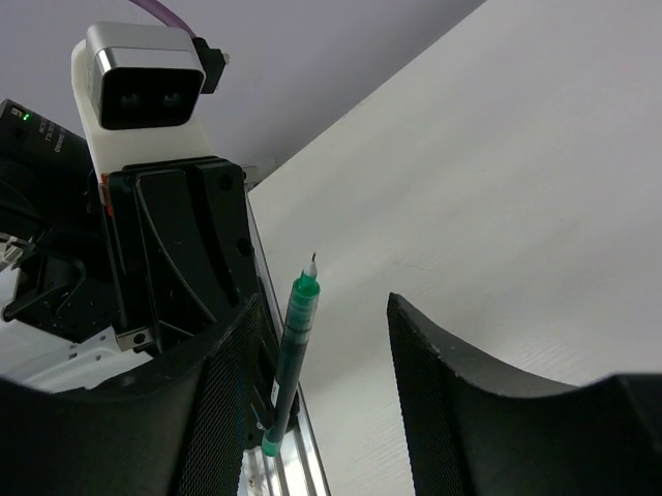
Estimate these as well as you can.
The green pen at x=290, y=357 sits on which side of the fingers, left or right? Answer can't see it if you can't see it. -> left
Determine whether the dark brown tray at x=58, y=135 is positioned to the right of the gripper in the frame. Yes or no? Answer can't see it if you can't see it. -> can't see it
